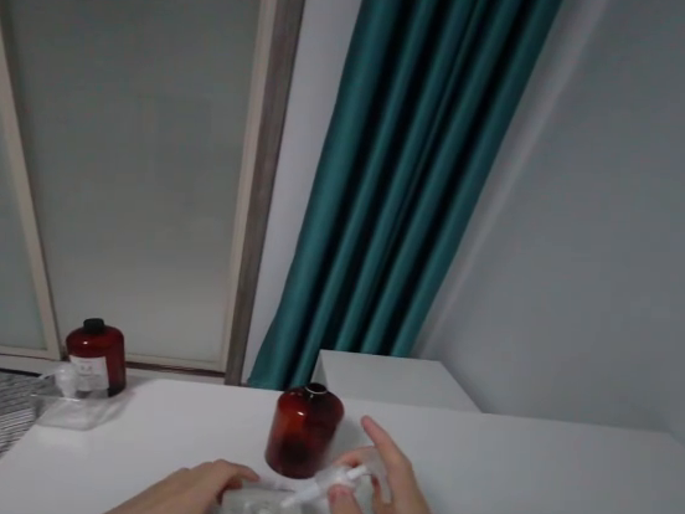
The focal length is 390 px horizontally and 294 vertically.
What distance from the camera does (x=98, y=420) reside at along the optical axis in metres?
0.41

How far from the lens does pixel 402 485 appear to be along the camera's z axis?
9.45 inches

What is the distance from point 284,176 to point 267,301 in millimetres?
534

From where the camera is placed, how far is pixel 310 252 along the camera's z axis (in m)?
1.21

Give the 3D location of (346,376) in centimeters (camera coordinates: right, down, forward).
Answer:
(1.3, 49.1, 117.3)

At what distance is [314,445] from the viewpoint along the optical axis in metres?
0.40

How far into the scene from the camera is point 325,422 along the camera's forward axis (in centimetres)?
39.5

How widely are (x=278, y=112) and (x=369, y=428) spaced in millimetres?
1133

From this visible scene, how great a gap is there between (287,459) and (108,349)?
0.30 m

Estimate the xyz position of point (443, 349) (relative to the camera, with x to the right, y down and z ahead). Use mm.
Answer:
(346, 440, 1442)

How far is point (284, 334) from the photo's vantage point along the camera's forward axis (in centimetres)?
132.4

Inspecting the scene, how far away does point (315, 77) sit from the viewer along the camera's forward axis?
1126 millimetres

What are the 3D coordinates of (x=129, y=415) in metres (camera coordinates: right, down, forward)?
(-0.283, 0.282, 0.442)

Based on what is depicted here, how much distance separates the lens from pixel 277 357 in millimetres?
1354

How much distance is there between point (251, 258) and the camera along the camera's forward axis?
1.32 metres

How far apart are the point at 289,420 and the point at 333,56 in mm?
1136

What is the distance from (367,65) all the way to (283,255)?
641mm
